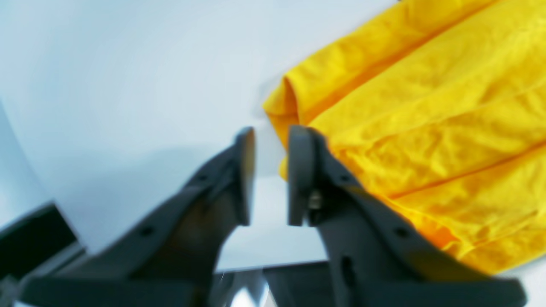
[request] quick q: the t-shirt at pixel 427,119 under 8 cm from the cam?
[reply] no
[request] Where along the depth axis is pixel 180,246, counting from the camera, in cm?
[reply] 6.3 cm
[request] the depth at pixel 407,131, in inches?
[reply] 6.8 in
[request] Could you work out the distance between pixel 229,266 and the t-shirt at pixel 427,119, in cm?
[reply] 26.0 cm
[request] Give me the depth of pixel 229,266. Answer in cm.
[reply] 28.4 cm
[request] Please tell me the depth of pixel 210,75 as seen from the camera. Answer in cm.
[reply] 20.1 cm
